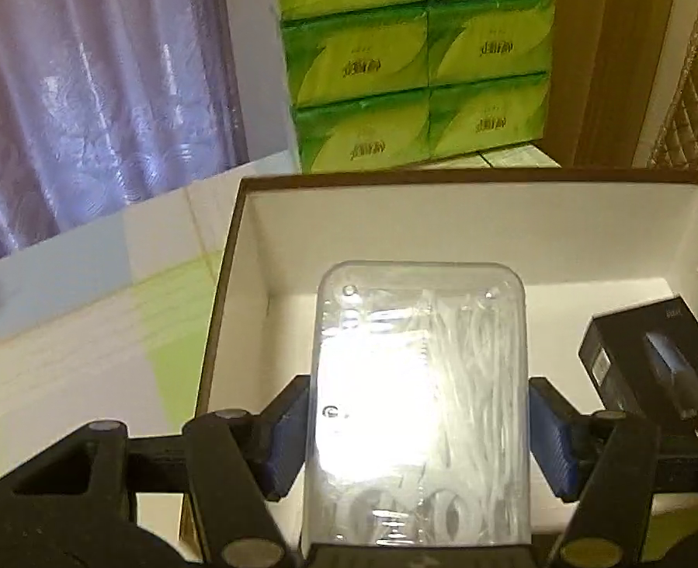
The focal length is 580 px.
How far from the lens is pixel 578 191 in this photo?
0.38m

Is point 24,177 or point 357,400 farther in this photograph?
point 24,177

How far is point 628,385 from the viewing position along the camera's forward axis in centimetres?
33.7

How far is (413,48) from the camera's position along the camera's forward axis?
1.603 ft

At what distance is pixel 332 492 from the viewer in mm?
122

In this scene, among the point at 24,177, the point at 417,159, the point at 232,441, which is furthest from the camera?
the point at 24,177

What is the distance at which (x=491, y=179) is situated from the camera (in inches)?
14.92

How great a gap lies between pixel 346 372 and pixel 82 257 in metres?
0.46

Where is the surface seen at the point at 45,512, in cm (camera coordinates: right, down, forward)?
(-4.3, 3.1, 6.8)

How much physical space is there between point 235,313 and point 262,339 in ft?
0.25

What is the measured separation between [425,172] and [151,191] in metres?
1.21

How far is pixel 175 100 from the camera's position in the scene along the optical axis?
1299 millimetres

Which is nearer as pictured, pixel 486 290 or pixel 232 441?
pixel 232 441

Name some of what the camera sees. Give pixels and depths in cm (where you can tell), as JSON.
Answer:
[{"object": "open box", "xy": [467, 202], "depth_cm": 39.3}, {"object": "clear case", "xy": [419, 411]}]

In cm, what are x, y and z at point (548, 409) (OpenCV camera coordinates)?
(4.1, 2.7, 11.4)

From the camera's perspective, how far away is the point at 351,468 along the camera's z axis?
0.405 feet

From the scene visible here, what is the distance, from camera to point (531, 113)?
1.847ft

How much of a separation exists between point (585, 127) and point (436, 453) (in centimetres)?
87.0
